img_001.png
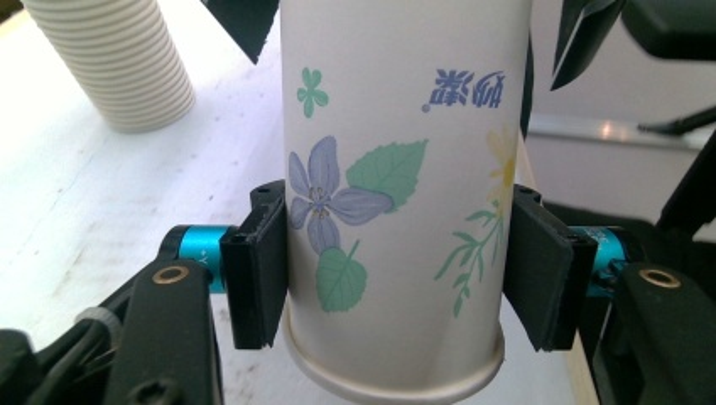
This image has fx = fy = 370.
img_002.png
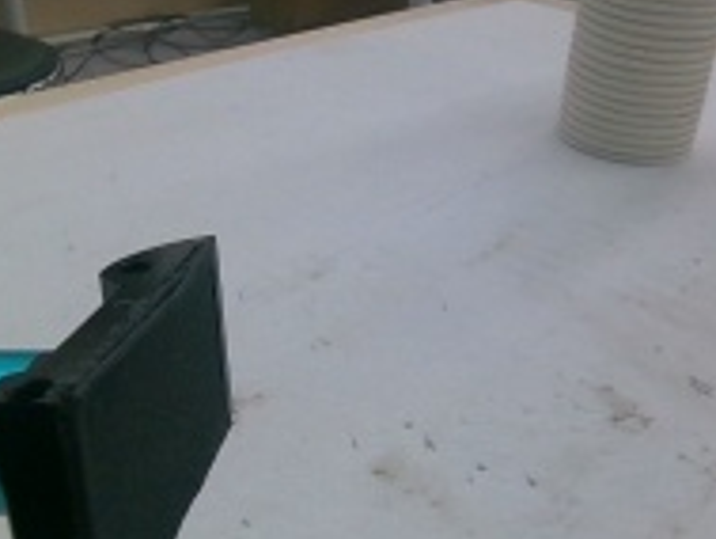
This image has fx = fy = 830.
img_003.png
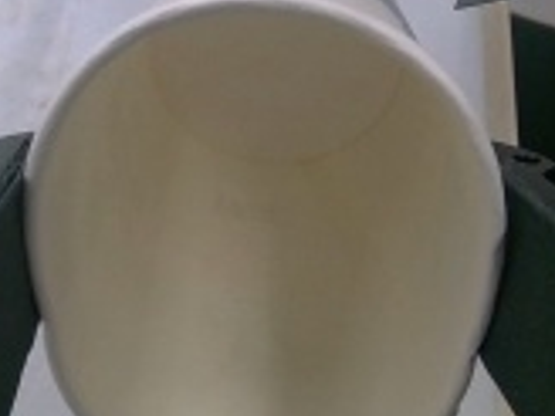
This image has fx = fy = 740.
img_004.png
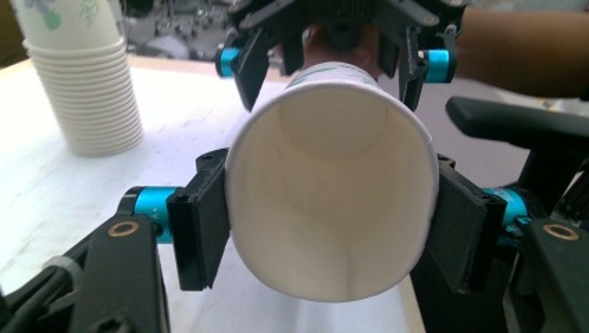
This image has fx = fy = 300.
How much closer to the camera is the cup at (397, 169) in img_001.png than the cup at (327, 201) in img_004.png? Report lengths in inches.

2.3

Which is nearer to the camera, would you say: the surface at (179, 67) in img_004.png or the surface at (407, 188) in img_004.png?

surface at (407, 188) in img_004.png

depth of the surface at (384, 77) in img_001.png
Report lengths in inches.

2.4

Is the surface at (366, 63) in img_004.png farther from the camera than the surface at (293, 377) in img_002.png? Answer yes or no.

No.

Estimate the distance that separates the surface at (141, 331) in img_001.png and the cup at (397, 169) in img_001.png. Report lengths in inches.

1.9

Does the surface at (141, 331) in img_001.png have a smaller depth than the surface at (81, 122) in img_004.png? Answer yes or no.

Yes.

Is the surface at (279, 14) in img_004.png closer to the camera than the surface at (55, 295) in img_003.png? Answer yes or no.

No.

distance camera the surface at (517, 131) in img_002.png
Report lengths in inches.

17.0

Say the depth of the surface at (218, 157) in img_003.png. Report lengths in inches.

6.4

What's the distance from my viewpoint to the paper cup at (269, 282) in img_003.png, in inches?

5.3

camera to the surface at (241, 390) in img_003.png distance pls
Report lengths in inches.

4.4

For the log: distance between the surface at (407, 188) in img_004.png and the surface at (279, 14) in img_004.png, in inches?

4.9

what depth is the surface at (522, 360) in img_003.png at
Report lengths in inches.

3.6

